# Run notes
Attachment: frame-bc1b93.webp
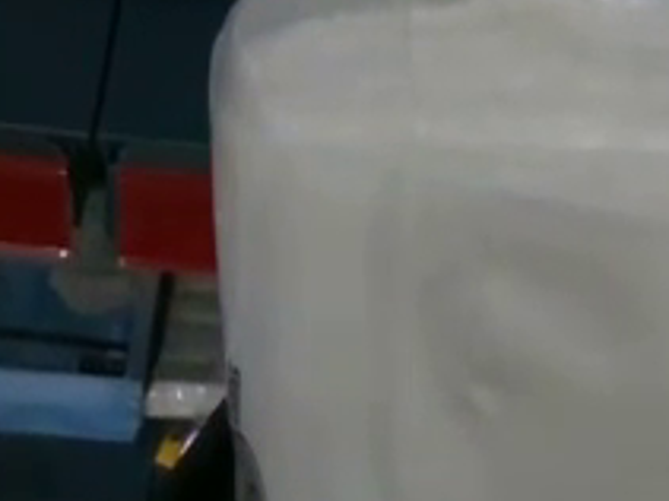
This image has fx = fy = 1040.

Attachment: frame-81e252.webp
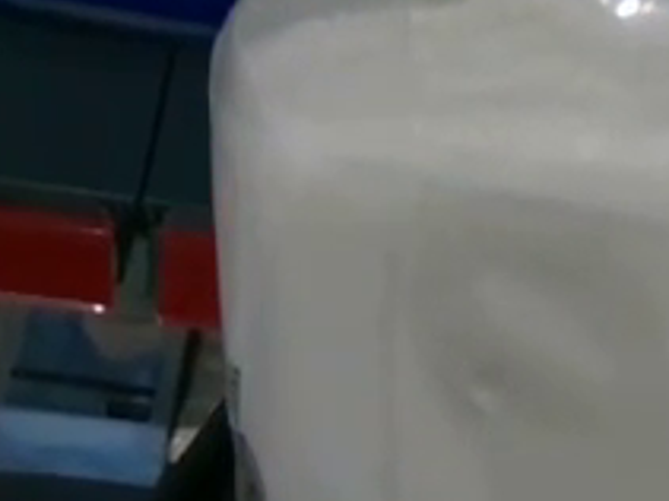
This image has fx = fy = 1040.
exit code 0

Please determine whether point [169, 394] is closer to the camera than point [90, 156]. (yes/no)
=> No
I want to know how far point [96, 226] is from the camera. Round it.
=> 40 cm
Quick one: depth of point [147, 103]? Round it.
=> 43 cm
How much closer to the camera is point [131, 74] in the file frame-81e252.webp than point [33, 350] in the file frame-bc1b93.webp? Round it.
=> 31 cm
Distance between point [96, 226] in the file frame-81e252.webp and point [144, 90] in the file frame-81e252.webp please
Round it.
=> 6 cm
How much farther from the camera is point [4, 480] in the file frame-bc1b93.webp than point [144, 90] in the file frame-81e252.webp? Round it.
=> 31 cm
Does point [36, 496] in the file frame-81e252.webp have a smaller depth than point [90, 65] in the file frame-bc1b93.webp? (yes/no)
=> No
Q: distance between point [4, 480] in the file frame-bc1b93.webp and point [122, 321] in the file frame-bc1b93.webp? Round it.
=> 13 cm
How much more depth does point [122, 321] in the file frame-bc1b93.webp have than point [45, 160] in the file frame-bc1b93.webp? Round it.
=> 38 cm
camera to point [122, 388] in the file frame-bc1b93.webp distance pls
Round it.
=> 74 cm
